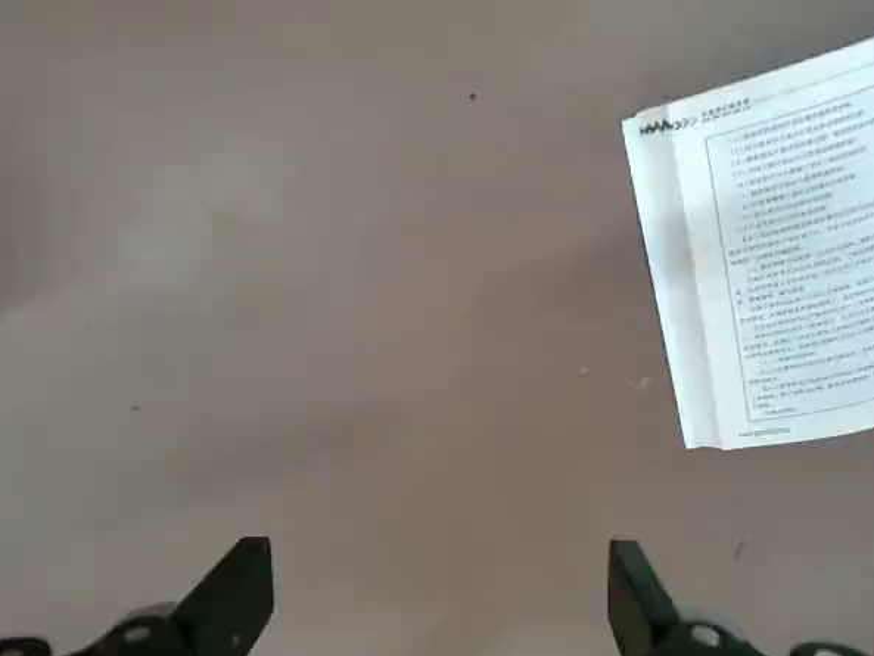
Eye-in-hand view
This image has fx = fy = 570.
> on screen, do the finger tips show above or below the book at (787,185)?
below
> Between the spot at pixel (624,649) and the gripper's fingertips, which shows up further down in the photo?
the spot at pixel (624,649)
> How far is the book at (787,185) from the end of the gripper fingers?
30.2 cm
